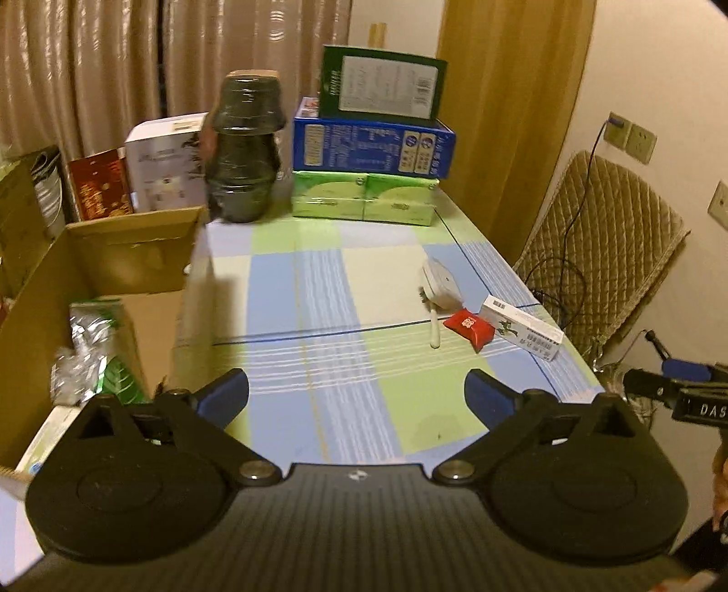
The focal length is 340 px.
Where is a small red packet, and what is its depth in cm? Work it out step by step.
Location: (468, 324)
Endpoints: (453, 313), (489, 343)
Apparent size = sqrt((489 - 453)^2 + (343 - 313)^2) = 47 px
Actual size: about 6.3 cm
Distance = focal length * actual size / apparent size = 340 * 6.3 / 47 = 45.6 cm
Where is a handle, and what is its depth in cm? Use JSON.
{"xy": [437, 291], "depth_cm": 43.6}
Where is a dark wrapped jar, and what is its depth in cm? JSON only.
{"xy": [245, 150], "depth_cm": 49.9}
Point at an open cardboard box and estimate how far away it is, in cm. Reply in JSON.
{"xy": [113, 254], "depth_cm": 37.2}
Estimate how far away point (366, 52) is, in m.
0.432
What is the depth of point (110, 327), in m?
0.318
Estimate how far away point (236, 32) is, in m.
1.043
